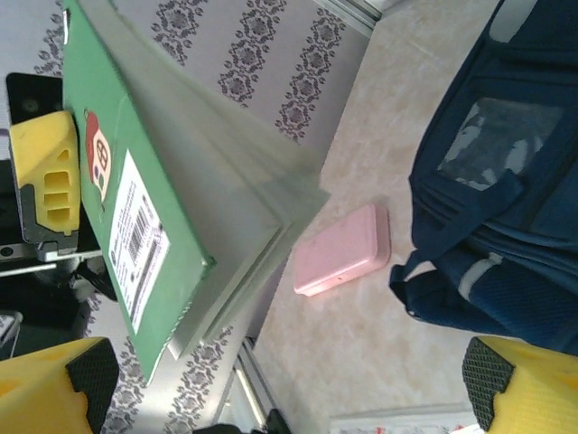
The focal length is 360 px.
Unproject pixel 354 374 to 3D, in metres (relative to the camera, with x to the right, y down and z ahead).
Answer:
(0.084, 0.197, 0.453)

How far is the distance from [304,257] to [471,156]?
341 millimetres

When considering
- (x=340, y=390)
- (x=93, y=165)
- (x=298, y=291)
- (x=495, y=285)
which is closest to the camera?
(x=93, y=165)

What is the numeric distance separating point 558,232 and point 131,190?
0.257 meters

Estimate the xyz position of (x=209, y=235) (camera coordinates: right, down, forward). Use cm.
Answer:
(-2.3, 0.4, 10.1)

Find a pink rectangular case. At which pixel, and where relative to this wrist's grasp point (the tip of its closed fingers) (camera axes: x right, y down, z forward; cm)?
(342,250), offset (7.6, 0.6, 41.3)

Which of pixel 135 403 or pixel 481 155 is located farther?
pixel 135 403

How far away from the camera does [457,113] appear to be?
333 mm

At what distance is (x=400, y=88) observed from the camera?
554 millimetres

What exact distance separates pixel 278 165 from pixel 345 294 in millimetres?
433

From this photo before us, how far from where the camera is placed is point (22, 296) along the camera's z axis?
10.85 inches

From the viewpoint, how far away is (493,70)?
1.030 feet

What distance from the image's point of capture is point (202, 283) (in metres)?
0.094

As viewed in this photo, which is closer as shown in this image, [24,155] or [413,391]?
[24,155]

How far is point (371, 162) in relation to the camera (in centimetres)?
56.3

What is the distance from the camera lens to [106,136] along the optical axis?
13.6 centimetres

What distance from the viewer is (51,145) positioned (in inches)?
6.50

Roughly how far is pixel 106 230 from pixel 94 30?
0.079 m
